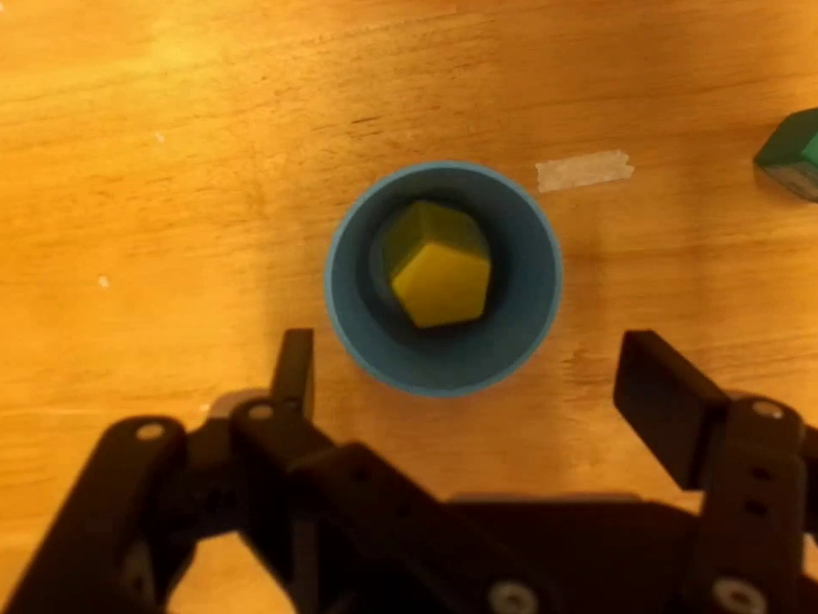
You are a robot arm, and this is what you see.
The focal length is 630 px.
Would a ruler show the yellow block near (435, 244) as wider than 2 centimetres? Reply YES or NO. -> YES
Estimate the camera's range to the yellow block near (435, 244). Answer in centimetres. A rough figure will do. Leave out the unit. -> 22
